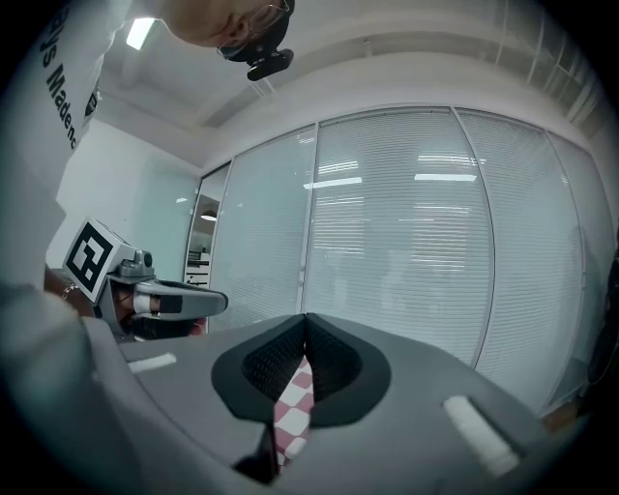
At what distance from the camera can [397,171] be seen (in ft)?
2.593

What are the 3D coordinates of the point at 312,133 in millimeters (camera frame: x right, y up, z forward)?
(49, 987, 1128)

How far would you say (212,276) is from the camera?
1494 millimetres

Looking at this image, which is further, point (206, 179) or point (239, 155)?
point (206, 179)

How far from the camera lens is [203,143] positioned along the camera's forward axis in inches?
82.56

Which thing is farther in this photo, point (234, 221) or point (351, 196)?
point (234, 221)

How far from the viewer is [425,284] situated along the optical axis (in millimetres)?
639

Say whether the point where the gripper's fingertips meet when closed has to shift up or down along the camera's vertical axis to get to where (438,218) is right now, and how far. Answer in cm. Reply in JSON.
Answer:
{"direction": "up", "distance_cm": 20.1}

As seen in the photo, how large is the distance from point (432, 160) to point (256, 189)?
56.77 inches

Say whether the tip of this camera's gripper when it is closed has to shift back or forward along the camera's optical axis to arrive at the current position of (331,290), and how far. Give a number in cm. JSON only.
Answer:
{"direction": "forward", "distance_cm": 74.6}

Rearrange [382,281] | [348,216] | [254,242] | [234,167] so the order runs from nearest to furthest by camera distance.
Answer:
[382,281]
[348,216]
[254,242]
[234,167]

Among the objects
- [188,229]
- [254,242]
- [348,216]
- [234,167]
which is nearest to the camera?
[348,216]

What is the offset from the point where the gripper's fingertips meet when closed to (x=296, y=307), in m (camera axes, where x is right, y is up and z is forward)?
(-0.066, -0.371, 0.826)

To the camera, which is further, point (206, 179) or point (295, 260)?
point (206, 179)

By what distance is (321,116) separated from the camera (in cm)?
113.1

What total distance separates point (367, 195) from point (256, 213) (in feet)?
3.033

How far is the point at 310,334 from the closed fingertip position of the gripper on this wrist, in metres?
0.019

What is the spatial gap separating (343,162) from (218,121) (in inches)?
115.68

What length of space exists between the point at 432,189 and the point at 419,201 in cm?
12.7

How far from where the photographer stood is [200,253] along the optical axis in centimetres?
227.6

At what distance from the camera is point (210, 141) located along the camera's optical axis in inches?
86.54

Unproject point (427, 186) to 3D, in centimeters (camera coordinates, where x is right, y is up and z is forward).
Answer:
(71.9, 34.9, 69.8)

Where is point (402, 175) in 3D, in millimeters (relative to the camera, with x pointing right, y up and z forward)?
(597, 432, 775)

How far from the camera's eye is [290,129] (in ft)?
4.116

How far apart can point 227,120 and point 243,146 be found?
1.479 meters

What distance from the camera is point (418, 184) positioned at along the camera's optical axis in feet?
2.383

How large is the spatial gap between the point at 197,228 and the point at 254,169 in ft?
5.377
